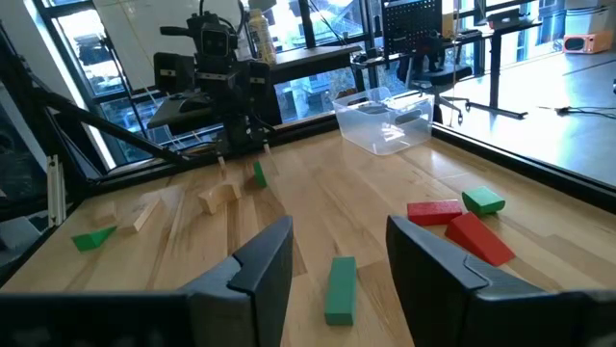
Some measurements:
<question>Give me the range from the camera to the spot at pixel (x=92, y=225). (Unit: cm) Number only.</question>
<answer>55.4</answer>
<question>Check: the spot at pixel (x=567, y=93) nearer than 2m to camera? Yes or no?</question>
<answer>no</answer>
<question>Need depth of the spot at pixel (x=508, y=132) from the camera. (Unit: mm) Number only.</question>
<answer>2605</answer>
